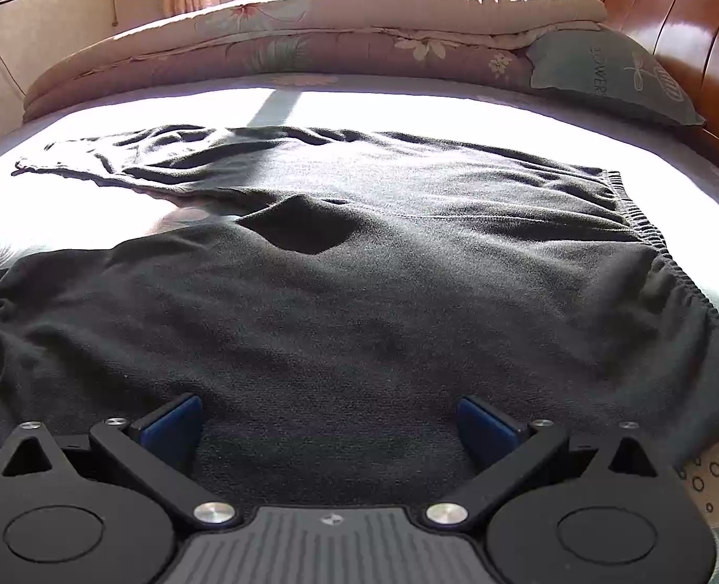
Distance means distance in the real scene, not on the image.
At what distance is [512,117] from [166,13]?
2.588m

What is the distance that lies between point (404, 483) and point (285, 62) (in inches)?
37.41

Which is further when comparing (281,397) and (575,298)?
(575,298)

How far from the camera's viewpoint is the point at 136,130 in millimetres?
480

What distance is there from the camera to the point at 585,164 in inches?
15.08

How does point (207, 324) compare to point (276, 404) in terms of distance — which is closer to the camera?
point (276, 404)

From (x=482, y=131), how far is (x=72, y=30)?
2392mm

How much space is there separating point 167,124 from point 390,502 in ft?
1.853

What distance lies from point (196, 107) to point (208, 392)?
1.917ft

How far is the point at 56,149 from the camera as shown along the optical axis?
0.461 meters

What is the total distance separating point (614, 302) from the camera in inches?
7.52

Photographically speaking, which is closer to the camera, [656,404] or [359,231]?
[656,404]

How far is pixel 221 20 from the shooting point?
2.584ft

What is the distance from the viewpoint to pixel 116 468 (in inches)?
2.49

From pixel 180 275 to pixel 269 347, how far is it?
7.7cm

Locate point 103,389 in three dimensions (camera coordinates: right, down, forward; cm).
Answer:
(-11.1, 4.2, 14.2)

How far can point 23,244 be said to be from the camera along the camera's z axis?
9.76 inches

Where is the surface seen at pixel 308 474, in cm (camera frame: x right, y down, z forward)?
(-1.7, 6.2, 12.4)

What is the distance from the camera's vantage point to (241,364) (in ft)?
0.524

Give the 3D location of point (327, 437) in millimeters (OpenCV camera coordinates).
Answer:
(-11, 52, 135)

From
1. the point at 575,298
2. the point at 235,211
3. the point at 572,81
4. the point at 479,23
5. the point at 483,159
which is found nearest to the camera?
the point at 575,298

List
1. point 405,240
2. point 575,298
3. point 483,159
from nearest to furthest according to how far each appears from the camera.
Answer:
point 575,298 < point 405,240 < point 483,159

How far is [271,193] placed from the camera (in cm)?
26.9
